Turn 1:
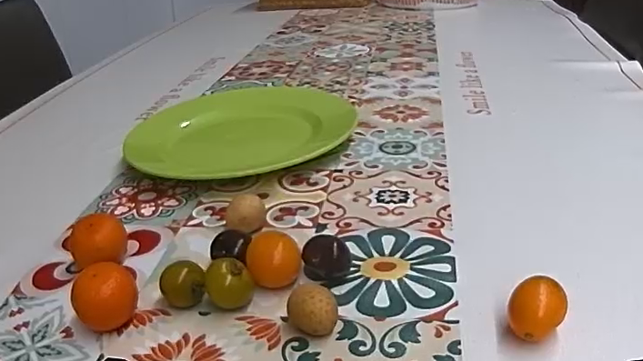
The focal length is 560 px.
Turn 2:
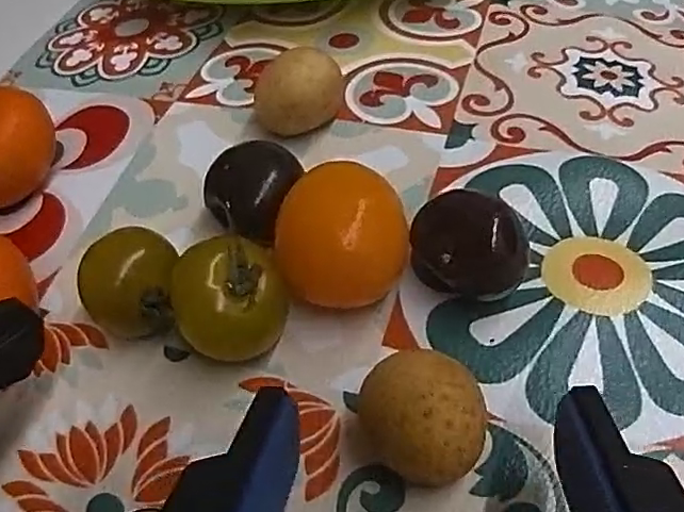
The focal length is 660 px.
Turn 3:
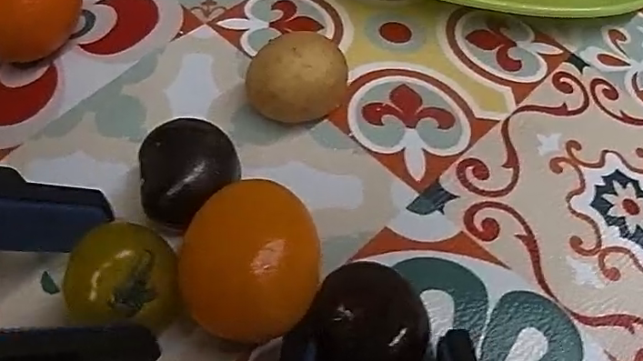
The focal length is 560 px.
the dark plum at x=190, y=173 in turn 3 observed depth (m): 0.13
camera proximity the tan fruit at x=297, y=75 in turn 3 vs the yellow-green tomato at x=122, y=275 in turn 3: yellow-green tomato
